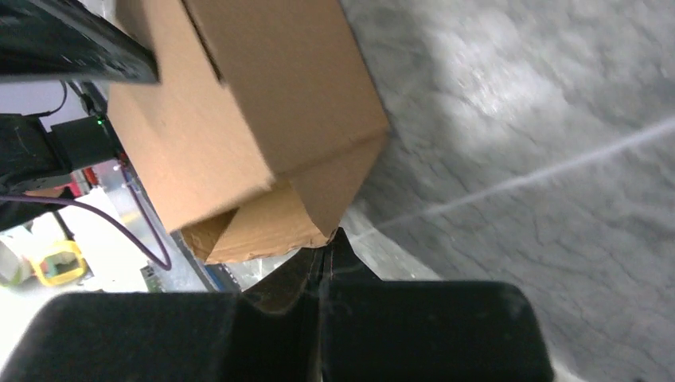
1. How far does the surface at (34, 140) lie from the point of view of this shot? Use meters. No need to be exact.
The camera is 0.39 m from the surface at (34, 140).
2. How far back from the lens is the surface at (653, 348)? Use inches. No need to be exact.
4 in from the camera.
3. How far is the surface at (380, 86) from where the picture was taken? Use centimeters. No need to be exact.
About 12 cm from the camera.
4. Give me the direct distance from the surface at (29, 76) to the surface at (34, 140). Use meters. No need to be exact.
Just about 0.36 m.
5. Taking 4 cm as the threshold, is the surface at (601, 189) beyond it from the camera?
Yes
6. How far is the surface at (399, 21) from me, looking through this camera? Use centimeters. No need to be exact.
I'd estimate 11 cm.
